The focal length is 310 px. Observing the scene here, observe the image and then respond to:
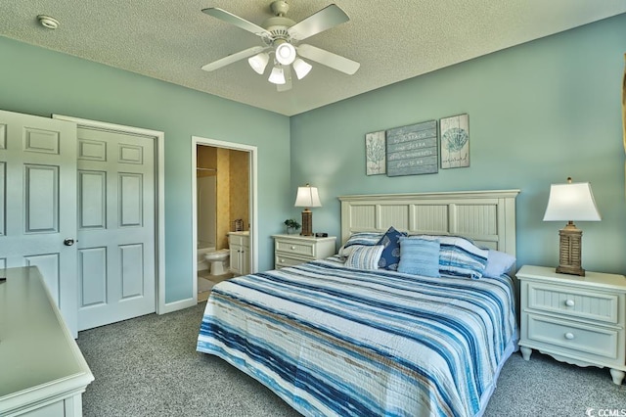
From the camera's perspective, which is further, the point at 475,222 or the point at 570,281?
the point at 475,222

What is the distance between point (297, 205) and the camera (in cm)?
409

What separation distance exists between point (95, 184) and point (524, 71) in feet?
13.4

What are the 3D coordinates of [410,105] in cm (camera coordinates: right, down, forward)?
(108, -115, 344)

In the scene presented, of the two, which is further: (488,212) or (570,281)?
(488,212)

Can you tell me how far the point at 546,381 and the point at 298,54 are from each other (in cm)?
281

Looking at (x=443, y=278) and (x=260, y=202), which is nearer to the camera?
(x=443, y=278)

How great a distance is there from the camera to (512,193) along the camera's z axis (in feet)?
8.80

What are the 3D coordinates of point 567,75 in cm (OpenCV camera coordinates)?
(206, -107, 250)

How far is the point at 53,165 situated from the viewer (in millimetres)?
2588

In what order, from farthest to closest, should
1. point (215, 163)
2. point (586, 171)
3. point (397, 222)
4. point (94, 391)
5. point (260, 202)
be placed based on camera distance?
point (215, 163), point (260, 202), point (397, 222), point (586, 171), point (94, 391)

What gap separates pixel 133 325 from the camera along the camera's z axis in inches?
121

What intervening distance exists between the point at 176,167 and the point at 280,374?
2.68 metres

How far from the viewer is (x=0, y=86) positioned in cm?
253

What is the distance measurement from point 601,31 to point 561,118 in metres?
0.67

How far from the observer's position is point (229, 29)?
245 cm

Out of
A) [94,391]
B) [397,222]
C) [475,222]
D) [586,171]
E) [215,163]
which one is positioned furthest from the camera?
[215,163]

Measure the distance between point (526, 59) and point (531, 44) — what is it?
0.38 ft

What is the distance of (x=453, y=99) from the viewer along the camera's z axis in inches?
123

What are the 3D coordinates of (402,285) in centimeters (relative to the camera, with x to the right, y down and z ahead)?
(63, 54, 218)

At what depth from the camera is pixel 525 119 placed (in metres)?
2.70

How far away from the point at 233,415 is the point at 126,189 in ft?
8.17

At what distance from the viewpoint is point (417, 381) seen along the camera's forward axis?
1253 millimetres
